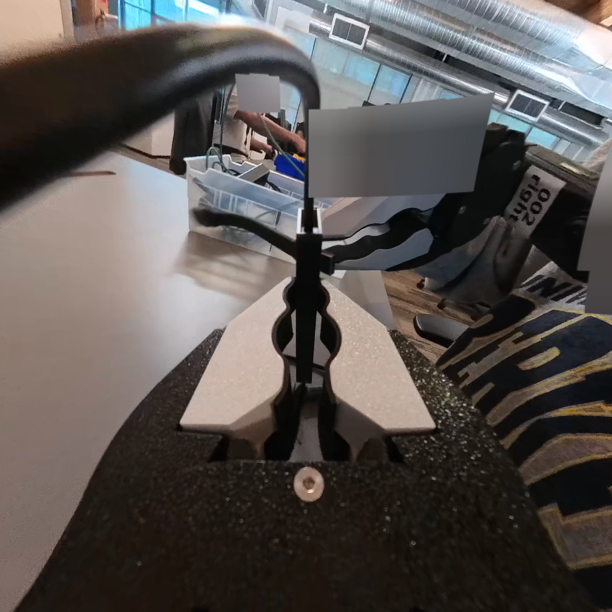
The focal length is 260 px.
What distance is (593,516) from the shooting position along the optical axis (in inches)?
5.00

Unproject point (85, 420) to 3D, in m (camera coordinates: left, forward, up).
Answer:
(0.130, 0.151, -0.067)

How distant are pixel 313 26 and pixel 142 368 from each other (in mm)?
7168

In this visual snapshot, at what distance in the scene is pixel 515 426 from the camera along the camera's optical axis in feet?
0.595

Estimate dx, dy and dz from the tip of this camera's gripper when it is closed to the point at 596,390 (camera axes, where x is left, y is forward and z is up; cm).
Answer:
(-17.3, 0.0, -6.5)

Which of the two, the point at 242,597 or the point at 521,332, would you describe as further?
the point at 521,332

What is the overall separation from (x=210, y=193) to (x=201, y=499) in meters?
0.403

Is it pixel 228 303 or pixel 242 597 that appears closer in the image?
pixel 242 597

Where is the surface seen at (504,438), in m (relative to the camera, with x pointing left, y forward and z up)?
(-0.145, 0.188, -0.097)

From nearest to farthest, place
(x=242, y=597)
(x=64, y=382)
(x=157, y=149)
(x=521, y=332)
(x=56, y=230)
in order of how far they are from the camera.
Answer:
1. (x=242, y=597)
2. (x=64, y=382)
3. (x=521, y=332)
4. (x=56, y=230)
5. (x=157, y=149)

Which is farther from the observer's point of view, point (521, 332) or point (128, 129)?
point (521, 332)

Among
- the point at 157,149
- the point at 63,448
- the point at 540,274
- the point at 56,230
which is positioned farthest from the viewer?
the point at 157,149

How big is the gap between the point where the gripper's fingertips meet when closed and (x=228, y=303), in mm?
163

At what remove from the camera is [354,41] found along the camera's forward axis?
4.832 m

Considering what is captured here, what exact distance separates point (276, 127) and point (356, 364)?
2.145m

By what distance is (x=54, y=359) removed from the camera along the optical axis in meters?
0.175

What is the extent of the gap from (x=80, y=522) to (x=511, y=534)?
0.079 m

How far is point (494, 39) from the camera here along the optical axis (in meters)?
3.645

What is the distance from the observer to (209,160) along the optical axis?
42.7 centimetres

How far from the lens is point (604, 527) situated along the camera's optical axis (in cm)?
12.2

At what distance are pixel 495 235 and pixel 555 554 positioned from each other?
1.146 feet

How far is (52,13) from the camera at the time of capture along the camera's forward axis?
3.131 meters

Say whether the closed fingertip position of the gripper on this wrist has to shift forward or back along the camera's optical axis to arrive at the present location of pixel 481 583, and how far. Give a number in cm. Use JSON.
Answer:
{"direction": "back", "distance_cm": 11.4}

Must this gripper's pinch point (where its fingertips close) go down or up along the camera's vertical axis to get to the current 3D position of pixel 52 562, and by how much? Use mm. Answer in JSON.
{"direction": "down", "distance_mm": 58}

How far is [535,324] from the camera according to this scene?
21.9 centimetres

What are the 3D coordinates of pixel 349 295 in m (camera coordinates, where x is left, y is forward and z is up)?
(-0.069, 0.411, 0.018)

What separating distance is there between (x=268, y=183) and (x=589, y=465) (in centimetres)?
55.4
